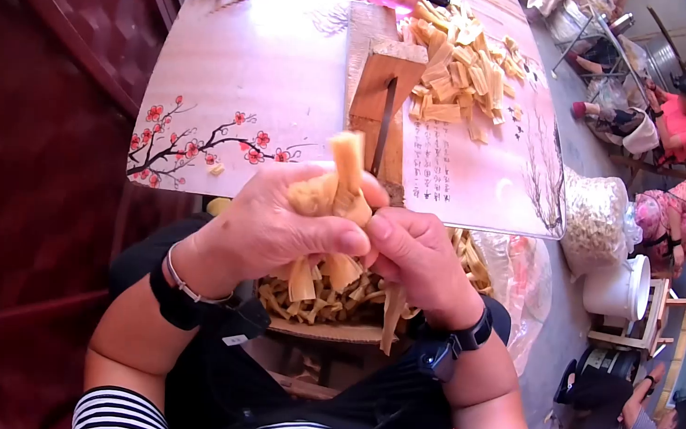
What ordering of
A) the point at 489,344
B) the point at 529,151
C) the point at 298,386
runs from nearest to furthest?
the point at 489,344 < the point at 529,151 < the point at 298,386

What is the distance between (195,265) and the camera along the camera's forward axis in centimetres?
18.4

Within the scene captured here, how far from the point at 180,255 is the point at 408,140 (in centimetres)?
25.5

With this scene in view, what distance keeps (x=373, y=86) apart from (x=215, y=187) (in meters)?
0.173

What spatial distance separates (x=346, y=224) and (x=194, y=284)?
12.2 cm

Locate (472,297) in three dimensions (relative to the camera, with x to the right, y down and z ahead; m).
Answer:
(0.119, 0.075, 0.235)

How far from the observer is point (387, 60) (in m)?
0.179

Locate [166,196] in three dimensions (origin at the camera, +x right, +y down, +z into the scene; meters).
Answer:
(-0.409, -0.041, 0.576)

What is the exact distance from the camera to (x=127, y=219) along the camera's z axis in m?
0.387

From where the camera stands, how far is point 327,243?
0.564ft

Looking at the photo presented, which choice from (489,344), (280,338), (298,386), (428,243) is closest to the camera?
(428,243)

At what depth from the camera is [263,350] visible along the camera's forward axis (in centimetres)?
66.8

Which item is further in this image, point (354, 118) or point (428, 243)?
point (354, 118)

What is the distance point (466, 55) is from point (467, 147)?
4.65 inches

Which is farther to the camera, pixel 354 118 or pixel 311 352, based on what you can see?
pixel 311 352

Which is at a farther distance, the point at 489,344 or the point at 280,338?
the point at 280,338

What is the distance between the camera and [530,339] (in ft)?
1.862

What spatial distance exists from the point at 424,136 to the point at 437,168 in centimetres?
3.9

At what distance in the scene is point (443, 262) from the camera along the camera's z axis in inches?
8.26

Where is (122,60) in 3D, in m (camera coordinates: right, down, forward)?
(-0.304, -0.222, 0.271)

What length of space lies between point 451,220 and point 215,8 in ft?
1.295

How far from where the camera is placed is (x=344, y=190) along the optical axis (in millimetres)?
185

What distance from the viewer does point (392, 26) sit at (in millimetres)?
296
